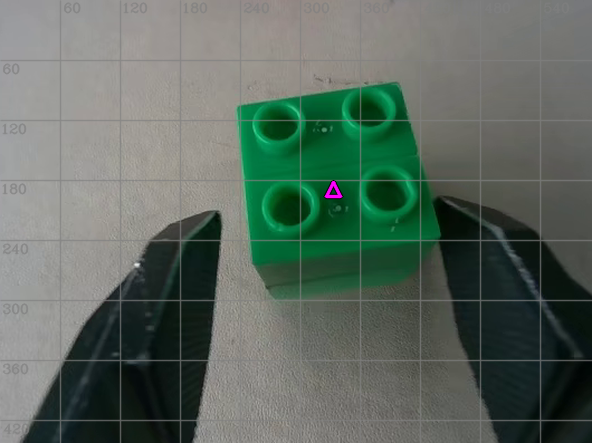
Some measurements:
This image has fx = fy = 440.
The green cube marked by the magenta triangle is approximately 34 millimetres in width.
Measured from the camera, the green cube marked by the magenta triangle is 82 millimetres away.
